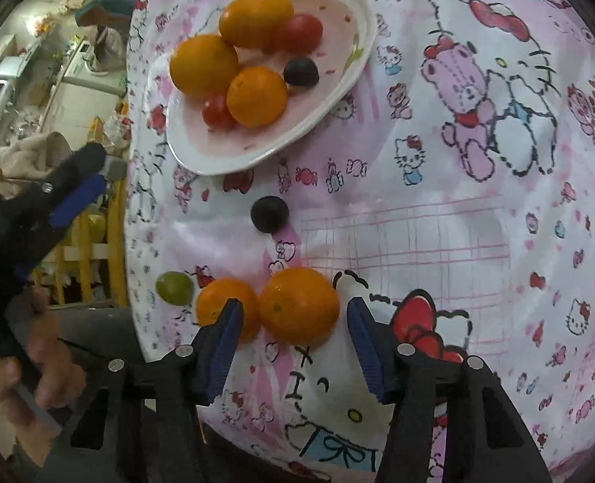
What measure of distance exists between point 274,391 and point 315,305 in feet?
0.230

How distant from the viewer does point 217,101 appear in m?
0.158

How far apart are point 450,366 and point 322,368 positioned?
7.2 cm

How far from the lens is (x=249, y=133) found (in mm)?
164

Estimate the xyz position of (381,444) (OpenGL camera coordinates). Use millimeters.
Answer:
(45, -108, -91)

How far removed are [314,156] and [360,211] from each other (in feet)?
0.143

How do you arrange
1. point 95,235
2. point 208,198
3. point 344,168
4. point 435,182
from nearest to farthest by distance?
point 435,182, point 344,168, point 208,198, point 95,235

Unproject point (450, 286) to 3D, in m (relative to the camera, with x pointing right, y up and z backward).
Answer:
(0.072, -0.021, -0.099)

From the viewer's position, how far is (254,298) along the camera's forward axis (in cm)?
15.2

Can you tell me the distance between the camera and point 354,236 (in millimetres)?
129

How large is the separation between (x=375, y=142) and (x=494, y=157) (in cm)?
6.5

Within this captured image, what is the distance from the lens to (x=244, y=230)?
16.6cm

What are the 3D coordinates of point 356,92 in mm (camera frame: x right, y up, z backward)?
(35, 87, -120)

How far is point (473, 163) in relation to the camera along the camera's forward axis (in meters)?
0.092

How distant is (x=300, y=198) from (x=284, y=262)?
0.131ft

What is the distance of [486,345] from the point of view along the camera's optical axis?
2.90 inches

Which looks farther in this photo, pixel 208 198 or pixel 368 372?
pixel 208 198

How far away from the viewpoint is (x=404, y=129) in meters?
0.106

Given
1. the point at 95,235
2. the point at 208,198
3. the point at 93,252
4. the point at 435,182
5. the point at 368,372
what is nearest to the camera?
the point at 368,372

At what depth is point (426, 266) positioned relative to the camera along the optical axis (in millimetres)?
107

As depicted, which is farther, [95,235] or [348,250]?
[95,235]

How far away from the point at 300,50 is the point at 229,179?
11.3 centimetres
